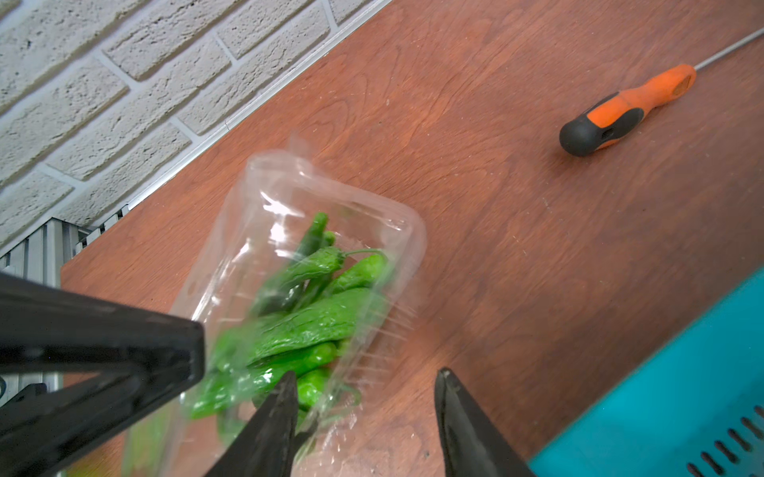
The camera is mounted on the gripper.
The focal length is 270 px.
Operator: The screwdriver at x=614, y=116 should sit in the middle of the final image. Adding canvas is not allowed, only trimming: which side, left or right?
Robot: left
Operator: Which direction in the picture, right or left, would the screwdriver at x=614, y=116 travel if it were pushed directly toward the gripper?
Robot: left
